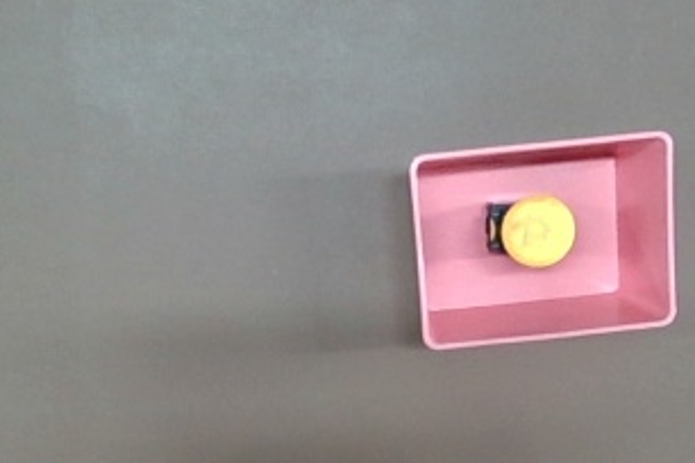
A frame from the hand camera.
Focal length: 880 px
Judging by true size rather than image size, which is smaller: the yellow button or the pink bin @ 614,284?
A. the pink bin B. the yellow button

B. the yellow button

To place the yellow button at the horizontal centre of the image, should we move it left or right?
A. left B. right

A. left

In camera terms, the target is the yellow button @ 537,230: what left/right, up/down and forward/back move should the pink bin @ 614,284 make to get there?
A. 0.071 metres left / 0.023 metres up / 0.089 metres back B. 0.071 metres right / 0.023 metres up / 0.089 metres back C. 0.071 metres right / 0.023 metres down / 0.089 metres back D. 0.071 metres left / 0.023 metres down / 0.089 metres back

A. 0.071 metres left / 0.023 metres up / 0.089 metres back

